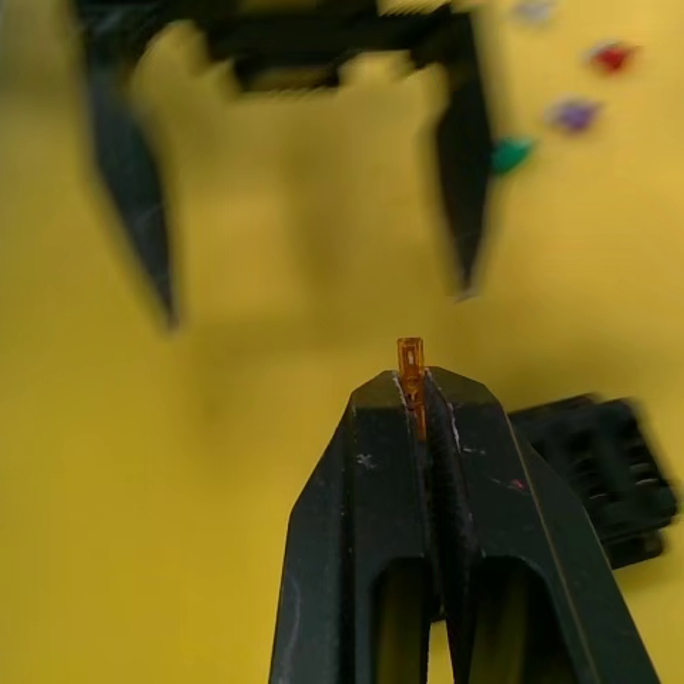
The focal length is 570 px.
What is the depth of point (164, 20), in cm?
13.7
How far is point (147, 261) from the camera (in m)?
0.13
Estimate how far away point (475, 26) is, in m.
0.14
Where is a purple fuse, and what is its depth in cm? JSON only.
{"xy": [572, 114], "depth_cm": 24.5}
